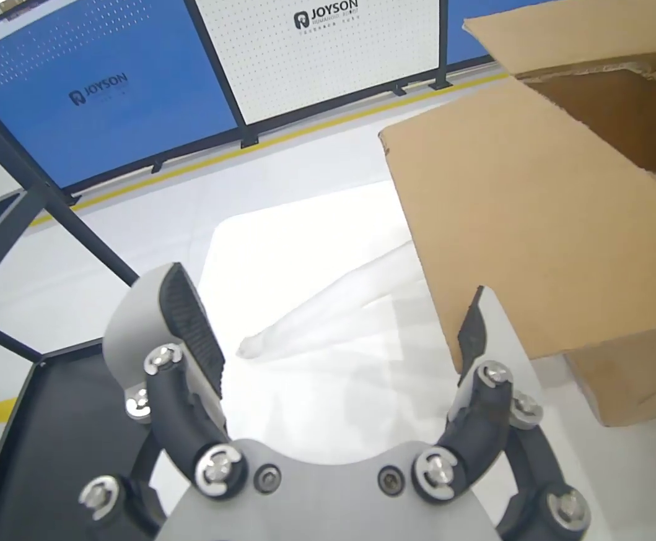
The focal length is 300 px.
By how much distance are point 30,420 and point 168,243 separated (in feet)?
3.656

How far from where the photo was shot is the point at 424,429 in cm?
22.8

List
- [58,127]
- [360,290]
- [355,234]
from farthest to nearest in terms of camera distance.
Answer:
[58,127], [355,234], [360,290]

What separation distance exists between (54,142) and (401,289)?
2.501 m

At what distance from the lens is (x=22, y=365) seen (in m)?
1.193

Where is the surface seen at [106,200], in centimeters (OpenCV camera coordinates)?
(-157.2, -49.5, 203.5)

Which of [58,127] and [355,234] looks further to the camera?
[58,127]

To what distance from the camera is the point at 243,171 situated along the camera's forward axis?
1.878m

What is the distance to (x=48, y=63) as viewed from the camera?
1.521 meters

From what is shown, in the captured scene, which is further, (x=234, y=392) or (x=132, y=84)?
(x=132, y=84)

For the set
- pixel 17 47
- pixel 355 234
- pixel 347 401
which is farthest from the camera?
pixel 17 47

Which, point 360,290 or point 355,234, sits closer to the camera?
point 360,290

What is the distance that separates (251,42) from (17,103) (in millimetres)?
1436

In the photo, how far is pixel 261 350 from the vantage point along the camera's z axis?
1.001 feet

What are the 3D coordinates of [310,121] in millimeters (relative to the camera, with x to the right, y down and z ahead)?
(-133, -1104, 2177)

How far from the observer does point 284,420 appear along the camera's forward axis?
25.5 cm

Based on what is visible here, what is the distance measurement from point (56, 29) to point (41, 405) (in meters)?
1.985

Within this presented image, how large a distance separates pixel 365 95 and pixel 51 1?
1.876m

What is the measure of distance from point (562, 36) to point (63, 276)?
2.143 metres

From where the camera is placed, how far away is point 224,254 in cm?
41.8

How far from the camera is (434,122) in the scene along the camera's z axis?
0.744 ft

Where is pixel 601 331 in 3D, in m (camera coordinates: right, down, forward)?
(0.120, 0.027, 0.123)

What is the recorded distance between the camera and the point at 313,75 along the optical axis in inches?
77.49
